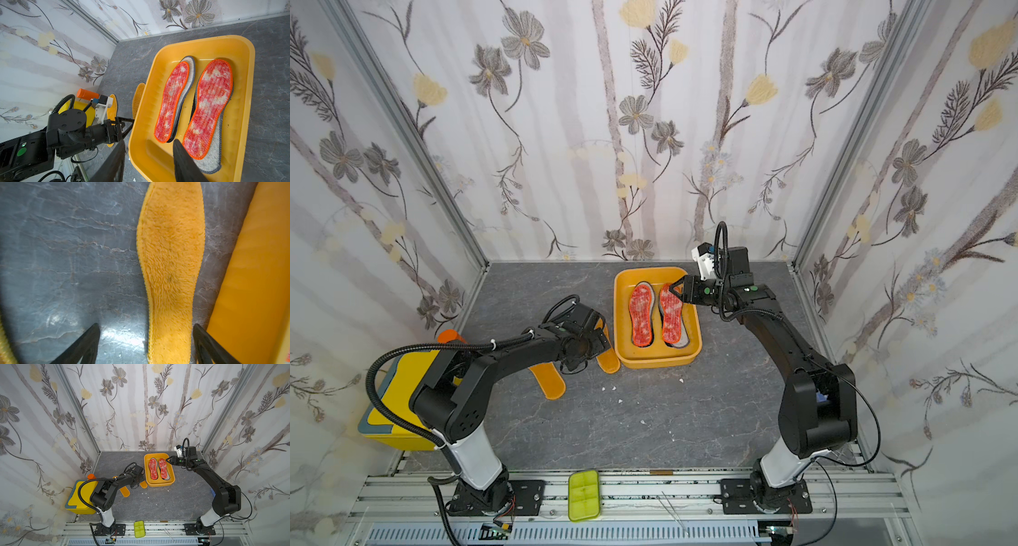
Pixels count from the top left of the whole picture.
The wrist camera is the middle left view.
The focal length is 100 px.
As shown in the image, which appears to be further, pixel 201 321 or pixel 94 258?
pixel 201 321

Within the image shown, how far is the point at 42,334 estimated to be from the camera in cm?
8.4

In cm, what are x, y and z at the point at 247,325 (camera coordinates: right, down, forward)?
(9.0, 4.5, 9.1)

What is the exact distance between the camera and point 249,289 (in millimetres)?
99

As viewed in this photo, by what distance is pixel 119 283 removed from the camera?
98mm

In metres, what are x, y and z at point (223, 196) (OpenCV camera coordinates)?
(0.093, -0.086, 0.124)

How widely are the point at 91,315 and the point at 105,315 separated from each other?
12mm

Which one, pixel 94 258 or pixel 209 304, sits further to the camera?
pixel 209 304

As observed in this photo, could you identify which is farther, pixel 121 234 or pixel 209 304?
pixel 209 304

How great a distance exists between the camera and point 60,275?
8.4 centimetres

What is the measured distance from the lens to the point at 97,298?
94mm

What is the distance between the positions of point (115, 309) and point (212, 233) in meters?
0.138

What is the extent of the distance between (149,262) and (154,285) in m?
0.021

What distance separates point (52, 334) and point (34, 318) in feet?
0.062

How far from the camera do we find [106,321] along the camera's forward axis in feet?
0.321

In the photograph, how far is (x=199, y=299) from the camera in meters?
0.128

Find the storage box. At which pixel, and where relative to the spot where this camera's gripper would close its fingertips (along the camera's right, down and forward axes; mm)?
(251, 276), offset (104, -46, 7)

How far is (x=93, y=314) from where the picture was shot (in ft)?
0.308
